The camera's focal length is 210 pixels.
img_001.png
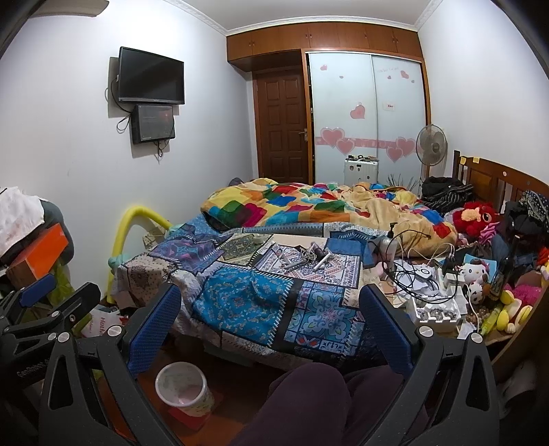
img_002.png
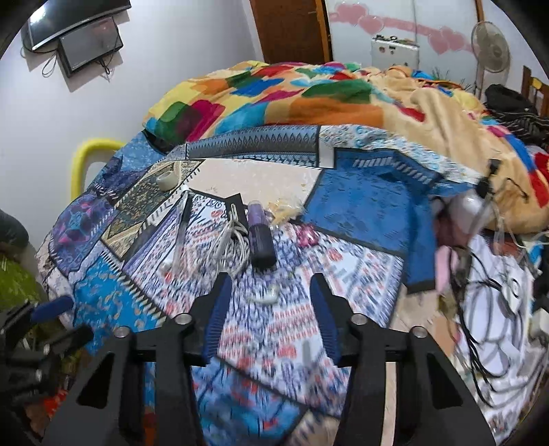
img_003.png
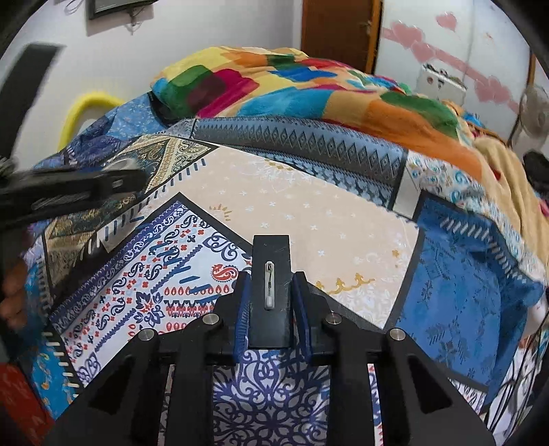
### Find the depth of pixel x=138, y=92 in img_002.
The depth is 0.991 meters.

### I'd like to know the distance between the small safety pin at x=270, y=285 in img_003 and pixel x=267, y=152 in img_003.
They're about 0.232 meters apart.

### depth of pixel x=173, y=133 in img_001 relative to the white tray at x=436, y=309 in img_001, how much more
1.014 meters farther.

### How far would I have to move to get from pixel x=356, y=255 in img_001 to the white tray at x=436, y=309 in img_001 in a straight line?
Straight line: 0.329 meters.

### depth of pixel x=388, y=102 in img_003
0.220 meters, roughly.

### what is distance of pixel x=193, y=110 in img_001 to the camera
1.723 meters.

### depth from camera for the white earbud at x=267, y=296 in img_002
It's roughly 0.197 meters from the lens.

